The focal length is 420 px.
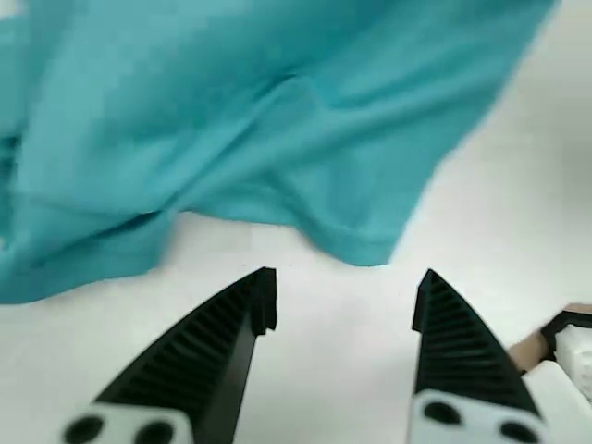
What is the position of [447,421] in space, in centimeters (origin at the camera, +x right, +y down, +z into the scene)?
(2.7, 3.5, 7.4)

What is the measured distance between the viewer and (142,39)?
6.05 inches

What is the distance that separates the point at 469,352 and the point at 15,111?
0.184 metres

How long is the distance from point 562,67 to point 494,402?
0.151 meters

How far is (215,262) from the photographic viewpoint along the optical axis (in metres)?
0.201

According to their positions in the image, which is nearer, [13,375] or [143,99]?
[143,99]

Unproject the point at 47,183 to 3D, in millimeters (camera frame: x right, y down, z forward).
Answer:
(-103, -16, 175)

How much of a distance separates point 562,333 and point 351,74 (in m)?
0.184

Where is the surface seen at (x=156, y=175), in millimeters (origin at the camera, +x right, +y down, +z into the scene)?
(-60, -20, 181)

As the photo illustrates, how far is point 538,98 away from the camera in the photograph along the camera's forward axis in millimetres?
174

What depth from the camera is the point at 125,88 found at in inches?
6.29

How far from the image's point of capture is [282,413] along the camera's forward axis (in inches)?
9.86

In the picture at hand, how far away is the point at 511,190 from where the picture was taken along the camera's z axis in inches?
7.59

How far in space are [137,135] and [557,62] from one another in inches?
6.79

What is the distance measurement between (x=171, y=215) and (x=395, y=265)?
0.111 metres

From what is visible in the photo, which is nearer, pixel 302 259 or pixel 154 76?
pixel 154 76

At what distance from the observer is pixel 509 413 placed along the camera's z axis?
7.3 centimetres

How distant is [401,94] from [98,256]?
0.156 metres

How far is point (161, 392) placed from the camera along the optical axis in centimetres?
8.3

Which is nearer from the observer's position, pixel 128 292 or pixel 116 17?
pixel 116 17

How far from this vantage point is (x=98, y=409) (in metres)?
0.075
